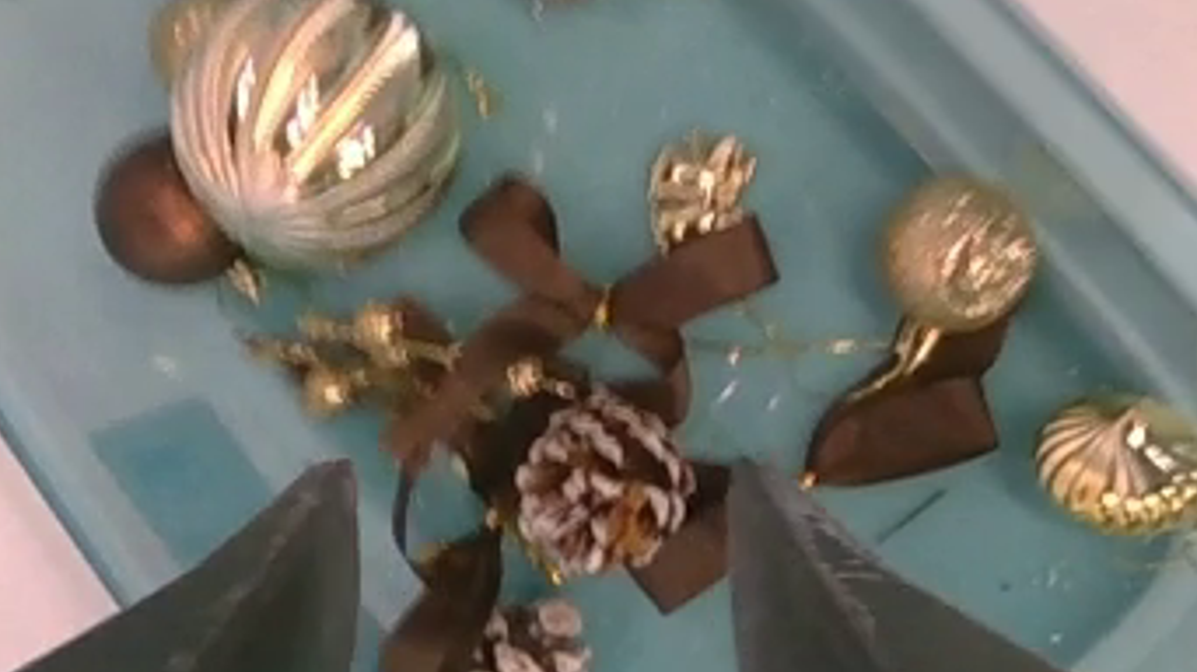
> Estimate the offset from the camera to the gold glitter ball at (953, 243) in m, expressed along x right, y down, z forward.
(0.093, -0.019, 0.321)
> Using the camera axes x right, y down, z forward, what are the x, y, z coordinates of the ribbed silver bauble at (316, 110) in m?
(-0.060, -0.053, 0.339)
